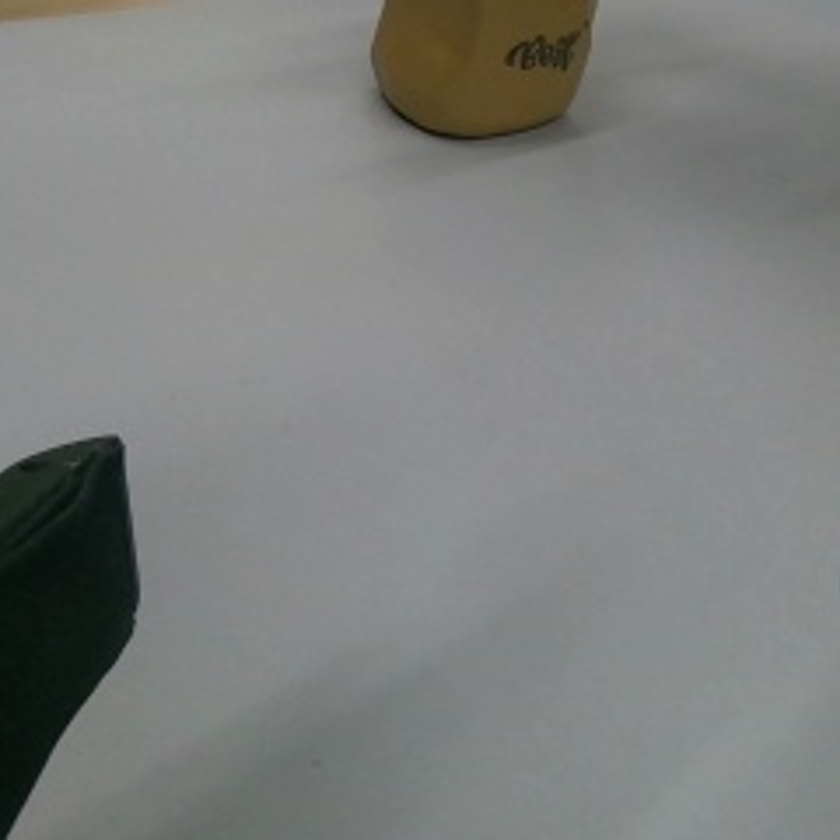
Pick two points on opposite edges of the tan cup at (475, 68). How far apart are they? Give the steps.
True span ≈ 7.9 cm
Endpoints: (376, 68), (582, 68)
Span in the image = 582 − 376 = 206 px
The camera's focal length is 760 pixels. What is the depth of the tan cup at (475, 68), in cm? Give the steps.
Distance from the camera = focal length × true span / span in the image = 760 × 7.9 / 206 = 29.1 cm
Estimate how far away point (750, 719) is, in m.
0.141
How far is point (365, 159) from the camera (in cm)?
27.5
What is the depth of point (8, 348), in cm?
18.8
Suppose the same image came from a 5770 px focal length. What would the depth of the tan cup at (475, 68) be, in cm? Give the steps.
Distance from the camera = focal length × true span / span in the image = 5770 × 7.9 / 206 = 221.3 cm
